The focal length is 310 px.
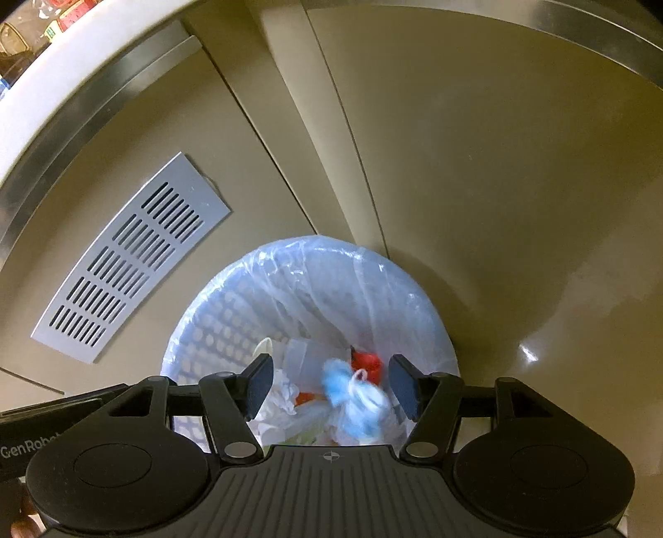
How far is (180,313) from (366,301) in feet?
0.67

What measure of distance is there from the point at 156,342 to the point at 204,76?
28.1 centimetres

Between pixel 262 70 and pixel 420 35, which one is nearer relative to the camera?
pixel 420 35

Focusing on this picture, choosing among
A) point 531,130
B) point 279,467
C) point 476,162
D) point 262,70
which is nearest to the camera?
point 279,467

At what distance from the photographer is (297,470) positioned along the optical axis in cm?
5.2

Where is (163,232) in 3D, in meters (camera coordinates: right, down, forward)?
(-0.148, -0.049, 0.247)

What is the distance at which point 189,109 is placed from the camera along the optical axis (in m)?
0.19

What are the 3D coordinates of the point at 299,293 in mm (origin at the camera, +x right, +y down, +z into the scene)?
(-28, 6, 298)

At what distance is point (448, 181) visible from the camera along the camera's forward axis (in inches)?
6.42

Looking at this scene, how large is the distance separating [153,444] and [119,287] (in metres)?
0.25

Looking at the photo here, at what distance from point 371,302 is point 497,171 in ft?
0.53

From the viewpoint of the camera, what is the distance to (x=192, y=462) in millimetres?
50

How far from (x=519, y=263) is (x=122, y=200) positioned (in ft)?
0.94

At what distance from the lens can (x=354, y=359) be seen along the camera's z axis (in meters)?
0.36

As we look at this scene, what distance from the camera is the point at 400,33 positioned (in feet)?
0.33

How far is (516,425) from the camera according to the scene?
0.192 feet

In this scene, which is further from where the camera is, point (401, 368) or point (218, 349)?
point (218, 349)

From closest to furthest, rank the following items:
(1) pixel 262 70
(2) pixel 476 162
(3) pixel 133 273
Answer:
1. (2) pixel 476 162
2. (1) pixel 262 70
3. (3) pixel 133 273

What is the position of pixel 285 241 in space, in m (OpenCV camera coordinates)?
(-0.038, -0.039, 0.268)

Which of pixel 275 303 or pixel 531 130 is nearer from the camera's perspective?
pixel 531 130

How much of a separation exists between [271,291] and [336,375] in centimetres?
11.9

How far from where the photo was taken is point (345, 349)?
1.198 ft

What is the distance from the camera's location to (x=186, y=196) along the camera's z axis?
242mm
